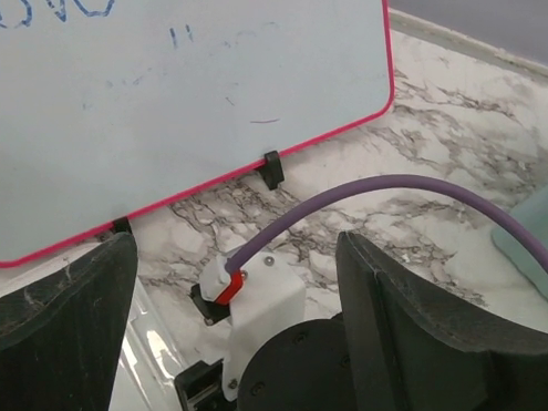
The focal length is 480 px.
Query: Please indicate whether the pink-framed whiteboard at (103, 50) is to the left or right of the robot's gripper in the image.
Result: Left.
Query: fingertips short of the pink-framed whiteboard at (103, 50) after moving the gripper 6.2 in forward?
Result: Yes.
